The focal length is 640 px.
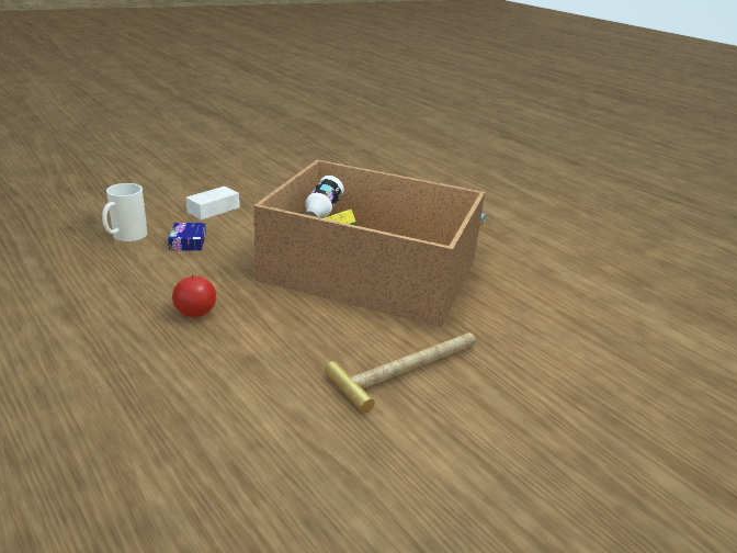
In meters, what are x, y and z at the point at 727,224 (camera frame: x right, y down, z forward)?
(0.996, -0.145, 1.763)

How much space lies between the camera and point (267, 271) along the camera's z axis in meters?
1.32

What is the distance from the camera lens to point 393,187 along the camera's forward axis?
1459 millimetres

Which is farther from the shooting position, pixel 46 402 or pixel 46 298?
pixel 46 298

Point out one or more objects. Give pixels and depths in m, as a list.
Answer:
- box (213, 202): 1.581 m
- mug (125, 212): 1.423 m
- bottle (324, 196): 1.372 m

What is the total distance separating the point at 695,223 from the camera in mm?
1755

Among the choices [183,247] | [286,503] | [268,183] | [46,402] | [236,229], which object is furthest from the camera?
[268,183]

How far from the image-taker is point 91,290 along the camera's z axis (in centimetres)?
127.3

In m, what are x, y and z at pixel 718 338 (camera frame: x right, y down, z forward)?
(0.695, 0.123, 1.261)

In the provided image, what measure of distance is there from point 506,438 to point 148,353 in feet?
2.01

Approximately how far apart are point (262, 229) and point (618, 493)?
0.78 metres

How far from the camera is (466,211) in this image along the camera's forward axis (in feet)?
4.67

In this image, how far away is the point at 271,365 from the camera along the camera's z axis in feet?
3.62

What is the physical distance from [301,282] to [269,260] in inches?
3.08

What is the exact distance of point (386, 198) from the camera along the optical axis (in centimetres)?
147.7

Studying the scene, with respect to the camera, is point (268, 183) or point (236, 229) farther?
point (268, 183)

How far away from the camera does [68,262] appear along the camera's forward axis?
1.36 metres

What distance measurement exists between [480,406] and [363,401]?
0.643ft
